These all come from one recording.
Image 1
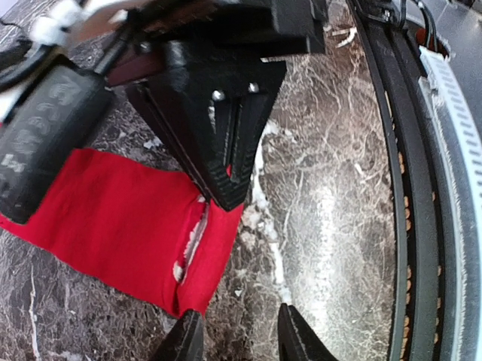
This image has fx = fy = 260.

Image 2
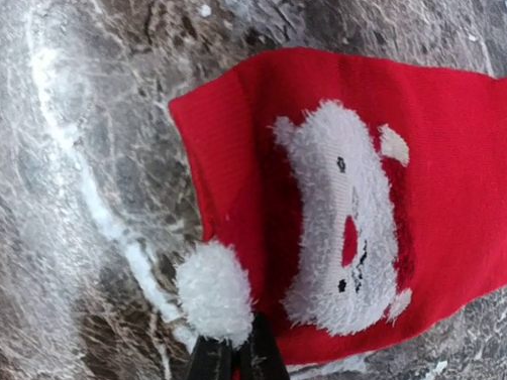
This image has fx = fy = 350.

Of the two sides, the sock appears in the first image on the left.
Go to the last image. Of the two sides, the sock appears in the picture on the right.
